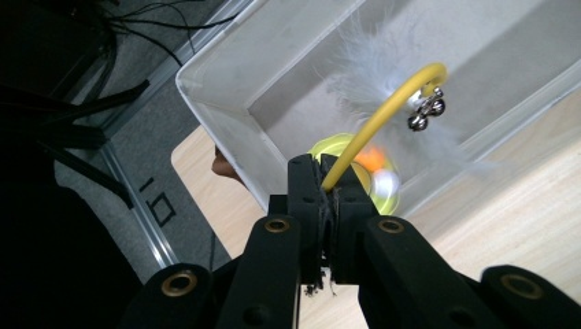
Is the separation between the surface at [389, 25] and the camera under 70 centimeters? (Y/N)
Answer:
Y
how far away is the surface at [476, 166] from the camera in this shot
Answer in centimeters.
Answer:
Depth: 42.3 centimeters.
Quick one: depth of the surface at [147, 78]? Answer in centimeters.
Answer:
It's 134.3 centimeters away.
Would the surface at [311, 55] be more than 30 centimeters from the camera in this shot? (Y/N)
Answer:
Y
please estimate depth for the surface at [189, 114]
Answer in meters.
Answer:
The depth is 1.273 meters.
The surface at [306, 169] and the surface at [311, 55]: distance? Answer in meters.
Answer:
Straight line: 0.410 meters.
